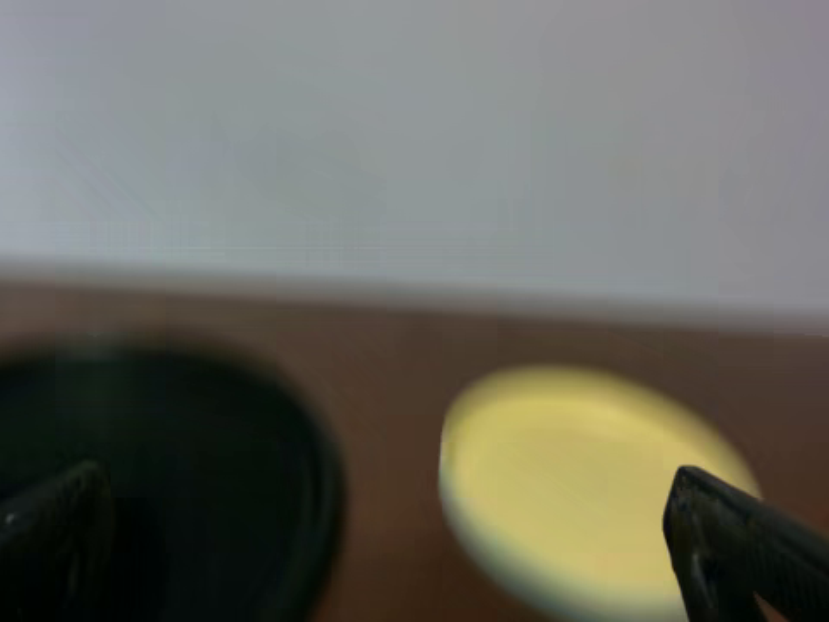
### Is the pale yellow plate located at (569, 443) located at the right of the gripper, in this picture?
Yep.

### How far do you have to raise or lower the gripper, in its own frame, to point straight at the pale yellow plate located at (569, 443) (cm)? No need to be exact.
down 18

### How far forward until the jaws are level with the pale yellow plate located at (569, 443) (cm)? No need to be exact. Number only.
25

